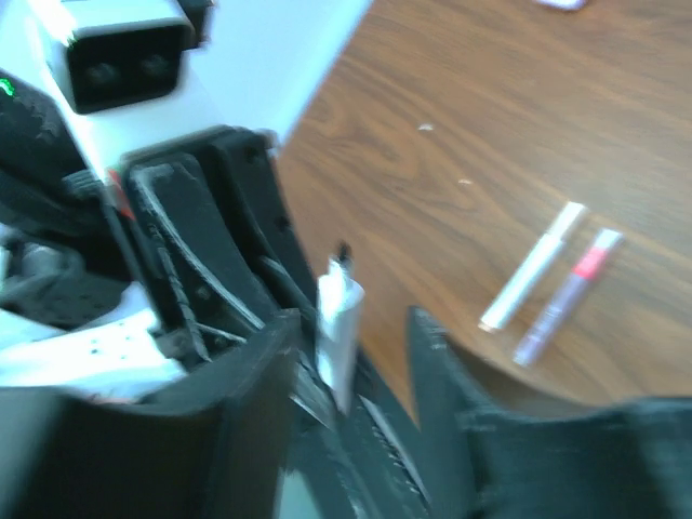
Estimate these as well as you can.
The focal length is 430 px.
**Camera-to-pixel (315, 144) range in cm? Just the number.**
57.7

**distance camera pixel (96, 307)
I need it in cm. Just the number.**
27.0

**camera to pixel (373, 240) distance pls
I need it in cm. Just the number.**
46.7

